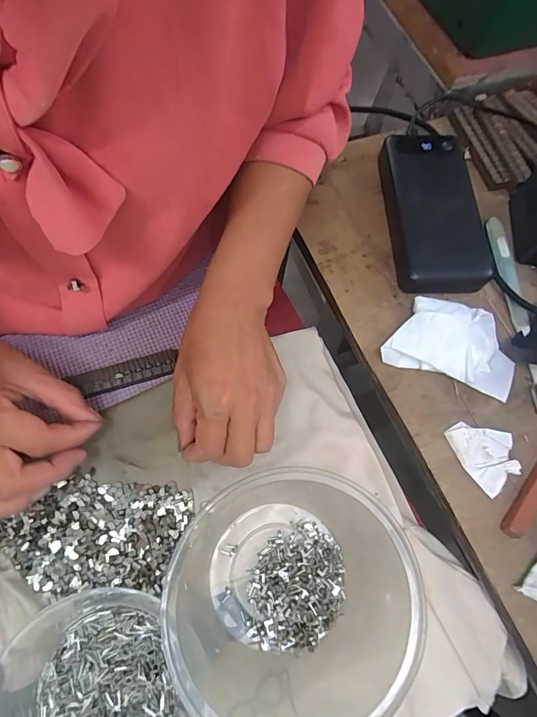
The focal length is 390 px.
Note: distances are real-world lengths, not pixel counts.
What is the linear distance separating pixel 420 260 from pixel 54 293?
284mm

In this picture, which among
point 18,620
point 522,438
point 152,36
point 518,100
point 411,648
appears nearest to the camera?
point 152,36

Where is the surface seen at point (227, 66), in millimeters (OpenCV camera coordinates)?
(-20, -144, 202)

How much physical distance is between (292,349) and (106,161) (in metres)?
0.195

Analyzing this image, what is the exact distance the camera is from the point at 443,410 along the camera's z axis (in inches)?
11.95

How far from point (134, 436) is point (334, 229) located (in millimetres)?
248

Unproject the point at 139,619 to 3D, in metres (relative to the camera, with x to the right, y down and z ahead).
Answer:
(-0.085, 0.171, 0.249)

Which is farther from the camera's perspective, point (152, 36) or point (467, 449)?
point (467, 449)

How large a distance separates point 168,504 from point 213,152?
0.237m

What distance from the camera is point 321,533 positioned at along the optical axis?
0.955 ft

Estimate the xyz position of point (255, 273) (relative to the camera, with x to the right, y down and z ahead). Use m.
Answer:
(-0.009, -0.060, 0.284)

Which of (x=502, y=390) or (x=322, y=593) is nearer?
(x=322, y=593)

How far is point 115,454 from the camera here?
0.294 meters

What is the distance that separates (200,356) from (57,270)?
4.62 inches

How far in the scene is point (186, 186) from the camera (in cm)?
24.5

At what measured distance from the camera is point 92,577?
0.846 ft

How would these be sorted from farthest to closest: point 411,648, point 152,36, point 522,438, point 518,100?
point 518,100 → point 522,438 → point 411,648 → point 152,36

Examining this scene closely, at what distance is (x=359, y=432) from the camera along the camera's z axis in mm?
311

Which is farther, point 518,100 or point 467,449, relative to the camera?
point 518,100

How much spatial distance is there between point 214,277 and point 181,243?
0.035 m

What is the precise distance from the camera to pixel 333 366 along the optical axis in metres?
0.345

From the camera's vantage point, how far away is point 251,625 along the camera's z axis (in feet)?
0.878

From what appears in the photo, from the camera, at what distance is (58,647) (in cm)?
24.0
